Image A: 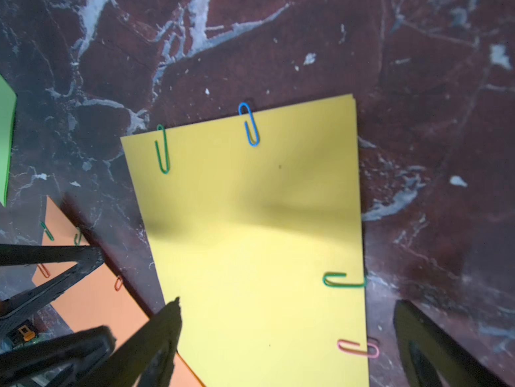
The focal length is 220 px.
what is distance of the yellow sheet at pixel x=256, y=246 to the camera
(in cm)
13.0
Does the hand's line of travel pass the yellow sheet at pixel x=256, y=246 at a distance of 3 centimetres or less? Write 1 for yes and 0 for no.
1
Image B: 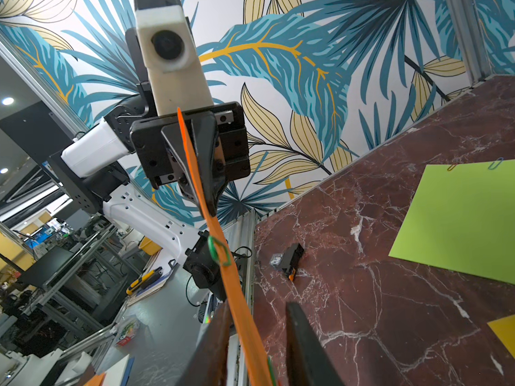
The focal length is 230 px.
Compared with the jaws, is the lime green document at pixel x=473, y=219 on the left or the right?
right
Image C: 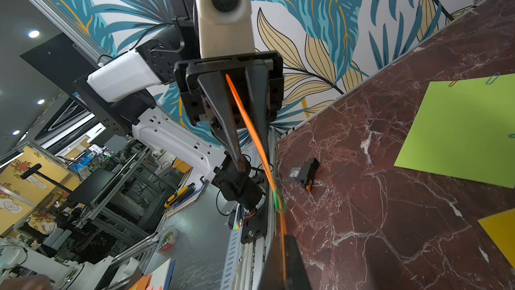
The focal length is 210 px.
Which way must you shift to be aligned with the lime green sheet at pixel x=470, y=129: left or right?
right
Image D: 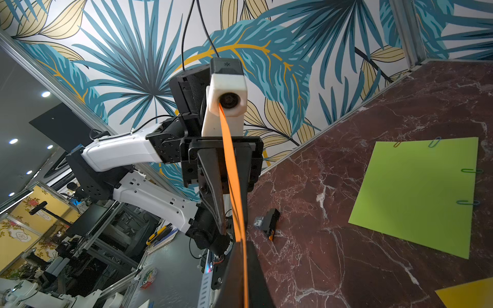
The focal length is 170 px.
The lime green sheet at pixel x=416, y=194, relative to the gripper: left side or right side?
right
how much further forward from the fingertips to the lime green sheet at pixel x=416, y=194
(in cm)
18.2
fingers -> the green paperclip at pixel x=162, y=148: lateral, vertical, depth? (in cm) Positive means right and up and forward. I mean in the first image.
[-7.9, +4.4, +7.1]
